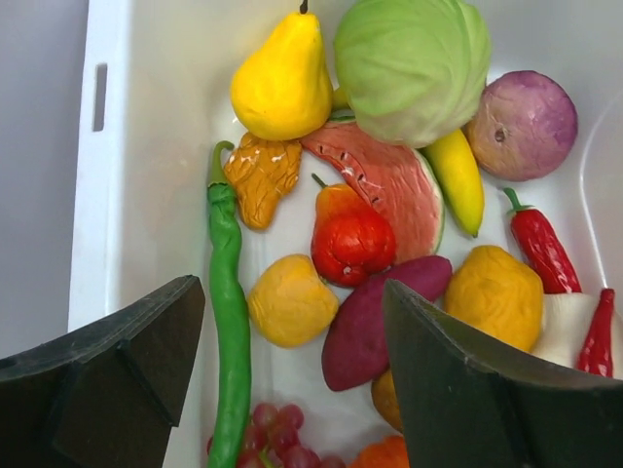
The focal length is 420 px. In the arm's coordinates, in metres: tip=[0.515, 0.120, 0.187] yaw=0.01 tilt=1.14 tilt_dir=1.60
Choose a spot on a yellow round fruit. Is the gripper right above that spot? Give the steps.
Yellow round fruit: pixel (291, 301)
Going straight down, the gripper lands at: (310, 315)
Gap right in the image ≈ -0.012 m
Gap up in the image ≈ 0.008 m
Image right, in the arm's axes = (cos(yaw), sin(yaw)) = (cos(0.01), sin(0.01)) = (1.000, 0.010)
Image up, in the arm's axes = (-sin(yaw), cos(yaw)) = (-0.010, 1.000)
Move = gap right × image right + gap up × image up = -0.012 × (1.000, 0.010) + 0.008 × (-0.010, 1.000) = (-0.012, 0.008) m
Target = tip + move = (0.515, 0.120) + (-0.012, 0.008) = (0.503, 0.128) m
Distance to move = √((-0.012)² + 0.008²) = 0.014 m
Lined up (within 0.02 m)? 0.014 < 0.02, so yes
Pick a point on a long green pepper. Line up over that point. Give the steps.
Long green pepper: pixel (229, 293)
Going straight down, the gripper lands at: (310, 315)
Gap right in the image ≈ -0.055 m
Gap up in the image ≈ 0.014 m
Image right, in the arm's axes = (cos(yaw), sin(yaw)) = (cos(0.01), sin(0.01)) = (1.000, 0.010)
Image up, in the arm's axes = (-sin(yaw), cos(yaw)) = (-0.010, 1.000)
Move = gap right × image right + gap up × image up = -0.055 × (1.000, 0.010) + 0.014 × (-0.010, 1.000) = (-0.055, 0.013) m
Target = tip + move = (0.515, 0.120) + (-0.055, 0.013) = (0.460, 0.133) m
Distance to move = √((-0.055)² + 0.013²) = 0.057 m
Lined up to begin with (within 0.02 m)? 0.057 ≥ 0.02, so no
